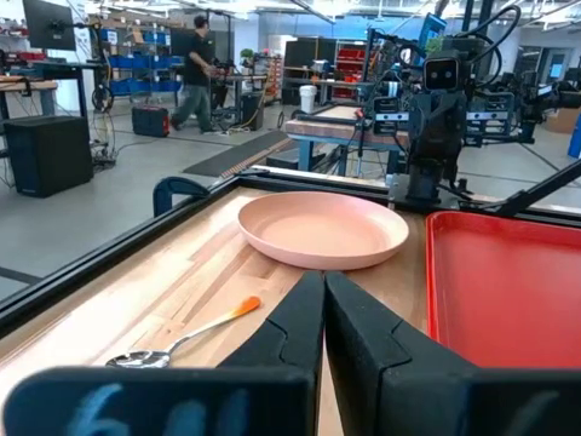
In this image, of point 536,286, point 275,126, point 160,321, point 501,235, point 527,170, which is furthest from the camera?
point 275,126

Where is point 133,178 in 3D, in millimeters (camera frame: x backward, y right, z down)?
(-3672, -1470, -368)

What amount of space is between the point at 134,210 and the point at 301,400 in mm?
3144

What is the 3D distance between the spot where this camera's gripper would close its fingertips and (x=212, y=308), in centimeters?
33.6

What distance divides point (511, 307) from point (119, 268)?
1.556 ft

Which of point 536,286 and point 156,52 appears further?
point 156,52

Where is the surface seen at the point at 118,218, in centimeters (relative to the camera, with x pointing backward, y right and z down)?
(-279.4, -123.2, 0.5)

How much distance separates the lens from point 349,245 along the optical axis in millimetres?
589

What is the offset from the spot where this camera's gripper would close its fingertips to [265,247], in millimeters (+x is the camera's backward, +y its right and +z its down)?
(-408, -43, 19)

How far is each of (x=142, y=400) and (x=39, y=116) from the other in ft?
13.139

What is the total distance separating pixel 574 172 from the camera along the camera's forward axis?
0.649 m

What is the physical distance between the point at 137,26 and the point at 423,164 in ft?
16.806

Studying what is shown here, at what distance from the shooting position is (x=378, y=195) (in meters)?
0.769

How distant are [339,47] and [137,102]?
9.294 feet

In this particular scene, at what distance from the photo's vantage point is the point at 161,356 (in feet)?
1.146

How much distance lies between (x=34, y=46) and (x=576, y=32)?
220.76 inches

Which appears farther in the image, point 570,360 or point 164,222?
point 164,222

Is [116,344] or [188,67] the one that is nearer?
[116,344]

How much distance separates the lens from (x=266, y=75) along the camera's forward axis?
16.370 ft

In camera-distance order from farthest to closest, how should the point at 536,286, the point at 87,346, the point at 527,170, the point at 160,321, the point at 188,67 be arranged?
the point at 188,67, the point at 527,170, the point at 536,286, the point at 160,321, the point at 87,346

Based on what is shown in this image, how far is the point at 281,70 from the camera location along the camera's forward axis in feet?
16.614

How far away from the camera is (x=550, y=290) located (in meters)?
0.487

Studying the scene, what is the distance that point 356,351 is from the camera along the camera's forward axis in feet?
0.239

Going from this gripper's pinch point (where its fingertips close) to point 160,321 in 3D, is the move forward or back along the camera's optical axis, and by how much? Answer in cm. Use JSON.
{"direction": "forward", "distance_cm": 28.8}

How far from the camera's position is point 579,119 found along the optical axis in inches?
176.20

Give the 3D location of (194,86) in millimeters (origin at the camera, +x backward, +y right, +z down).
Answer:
(-5041, -1236, -1685)

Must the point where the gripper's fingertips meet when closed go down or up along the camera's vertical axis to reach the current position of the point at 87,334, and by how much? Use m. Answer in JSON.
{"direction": "down", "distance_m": 0.092}
